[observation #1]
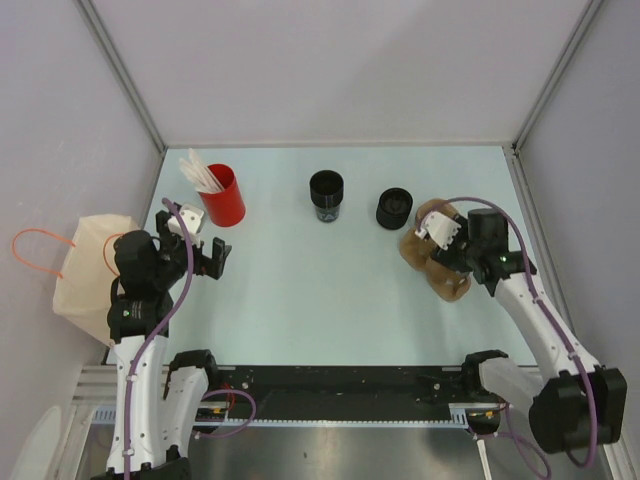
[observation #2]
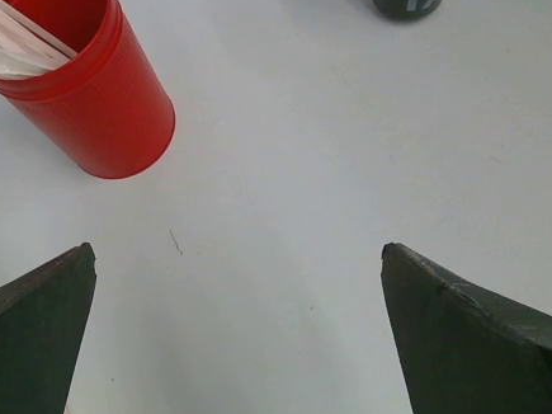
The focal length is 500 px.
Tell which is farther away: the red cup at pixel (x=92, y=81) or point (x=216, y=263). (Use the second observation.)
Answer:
Point (x=216, y=263).
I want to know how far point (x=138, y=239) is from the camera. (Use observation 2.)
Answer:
Approximately 17 in.
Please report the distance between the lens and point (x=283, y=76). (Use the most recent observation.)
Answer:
Approximately 18 in.
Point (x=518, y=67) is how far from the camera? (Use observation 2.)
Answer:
Approximately 17 in.
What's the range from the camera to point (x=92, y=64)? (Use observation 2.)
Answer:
Approximately 12 in.
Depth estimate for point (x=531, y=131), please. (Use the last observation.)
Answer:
Approximately 17 in.
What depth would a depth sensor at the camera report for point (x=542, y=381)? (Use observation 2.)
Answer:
Approximately 3 in.
